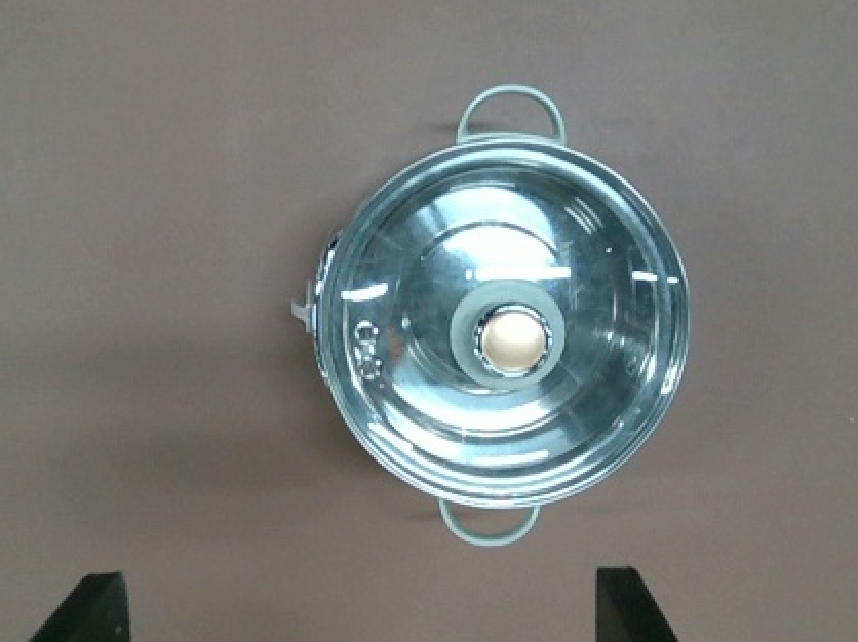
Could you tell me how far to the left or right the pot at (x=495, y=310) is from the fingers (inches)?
2.5 in to the right

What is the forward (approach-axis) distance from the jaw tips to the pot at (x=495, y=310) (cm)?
32.1 cm

